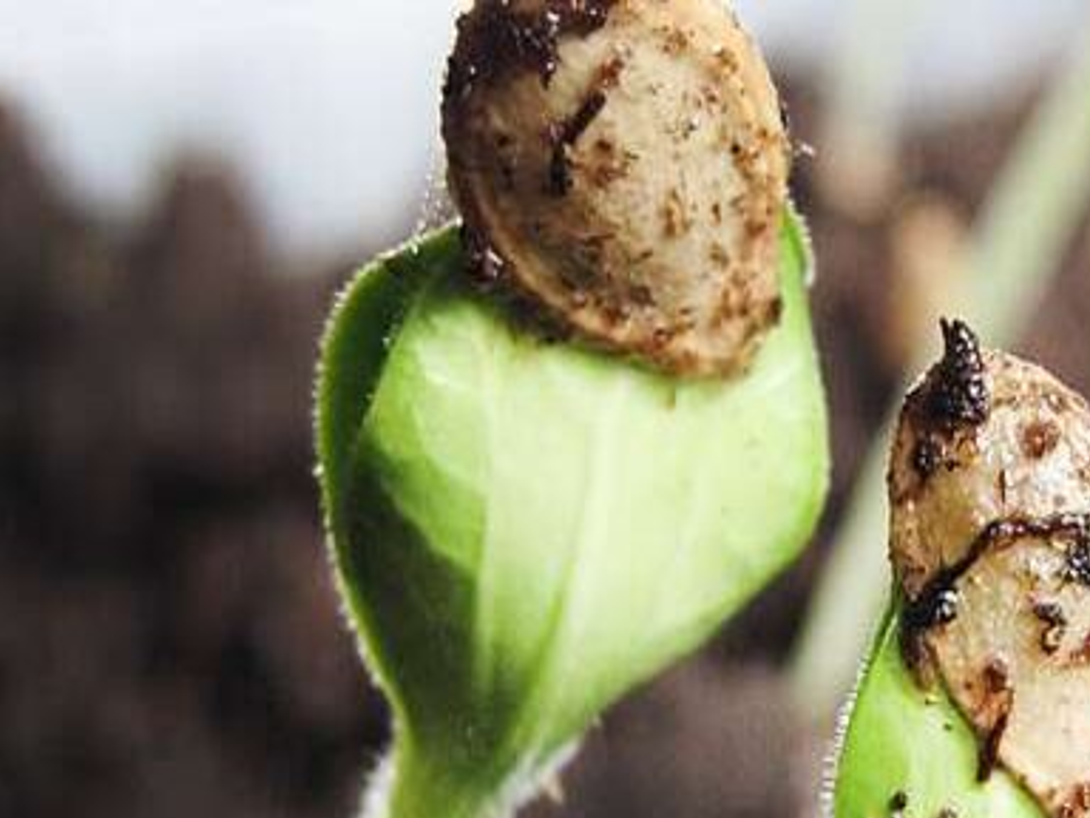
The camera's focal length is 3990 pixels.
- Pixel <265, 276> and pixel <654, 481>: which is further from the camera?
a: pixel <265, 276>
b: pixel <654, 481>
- a
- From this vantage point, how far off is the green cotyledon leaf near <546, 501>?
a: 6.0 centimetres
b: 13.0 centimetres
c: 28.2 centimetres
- b
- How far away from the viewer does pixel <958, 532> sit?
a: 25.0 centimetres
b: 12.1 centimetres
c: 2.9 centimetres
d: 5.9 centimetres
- b
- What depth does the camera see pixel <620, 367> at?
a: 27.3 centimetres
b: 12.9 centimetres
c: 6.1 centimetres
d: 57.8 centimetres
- b
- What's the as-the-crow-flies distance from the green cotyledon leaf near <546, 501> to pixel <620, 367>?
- 0.5 centimetres
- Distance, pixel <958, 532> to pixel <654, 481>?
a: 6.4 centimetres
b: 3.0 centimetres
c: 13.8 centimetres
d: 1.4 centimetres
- d
